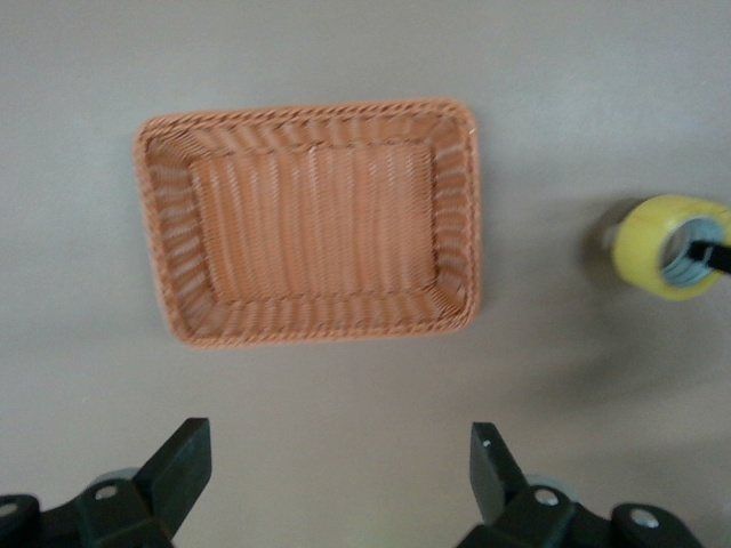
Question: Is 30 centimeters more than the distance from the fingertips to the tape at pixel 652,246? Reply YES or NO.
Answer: NO

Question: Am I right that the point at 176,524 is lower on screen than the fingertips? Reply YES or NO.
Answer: YES

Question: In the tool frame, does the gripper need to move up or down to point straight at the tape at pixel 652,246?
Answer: up

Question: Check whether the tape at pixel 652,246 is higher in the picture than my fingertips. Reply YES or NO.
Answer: YES

